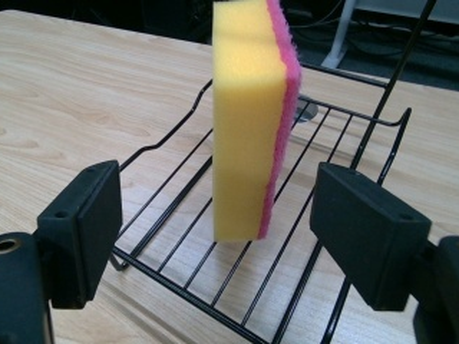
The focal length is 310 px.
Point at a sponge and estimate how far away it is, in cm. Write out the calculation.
Position in the image: (256, 66)
Edges: (214, 120), (291, 120)
Apparent size = 291 - 214 = 77 px
Actual size ~ 2.8 cm
Distance from the camera = focal length * actual size / apparent size = 310 * 2.8 / 77 = 11.3 cm
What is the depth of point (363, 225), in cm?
7.8
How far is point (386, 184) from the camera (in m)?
0.241
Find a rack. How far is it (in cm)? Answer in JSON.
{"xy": [245, 281], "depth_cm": 20.1}
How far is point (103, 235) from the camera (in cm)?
8.4
